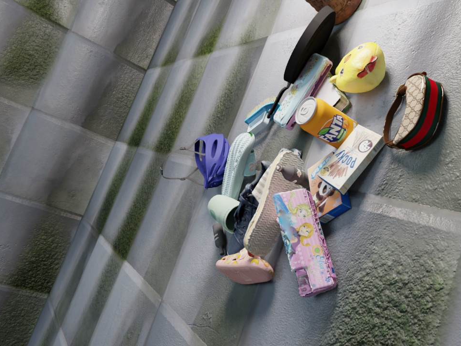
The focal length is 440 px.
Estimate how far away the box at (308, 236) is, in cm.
94.0
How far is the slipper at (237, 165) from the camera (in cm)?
132.9
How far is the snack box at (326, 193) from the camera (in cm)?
101.7
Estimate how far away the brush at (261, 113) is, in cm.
135.3
